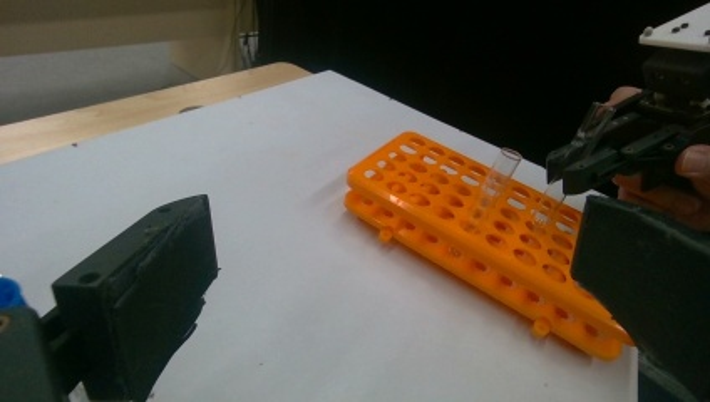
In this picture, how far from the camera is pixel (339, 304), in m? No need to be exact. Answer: 0.3 meters
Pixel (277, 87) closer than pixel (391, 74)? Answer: Yep
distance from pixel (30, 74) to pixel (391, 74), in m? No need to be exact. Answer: 1.7 meters
